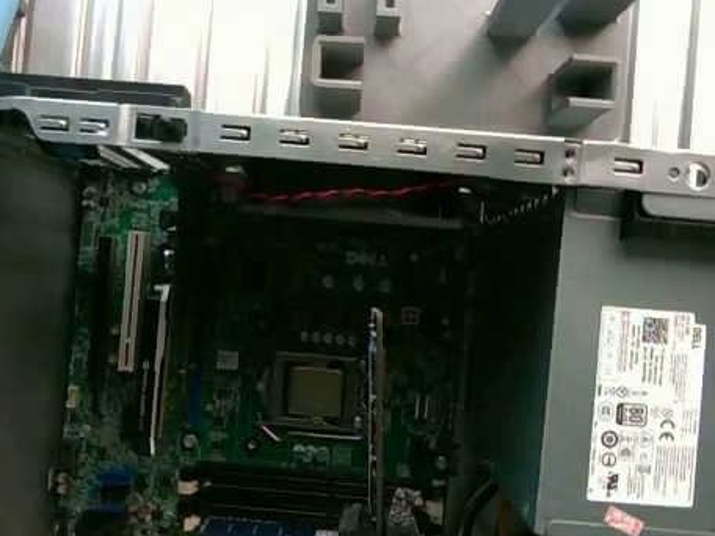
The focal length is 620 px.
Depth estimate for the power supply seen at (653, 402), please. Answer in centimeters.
Estimated at 24.7 cm.
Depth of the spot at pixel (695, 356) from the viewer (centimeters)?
It's about 24.8 cm away.
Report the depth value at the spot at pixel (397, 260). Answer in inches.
Close to 15.2 in.
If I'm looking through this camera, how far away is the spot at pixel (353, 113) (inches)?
Roughly 15.7 in from the viewpoint.
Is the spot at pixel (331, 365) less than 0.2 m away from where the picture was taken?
No.
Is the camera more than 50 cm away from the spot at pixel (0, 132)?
No.
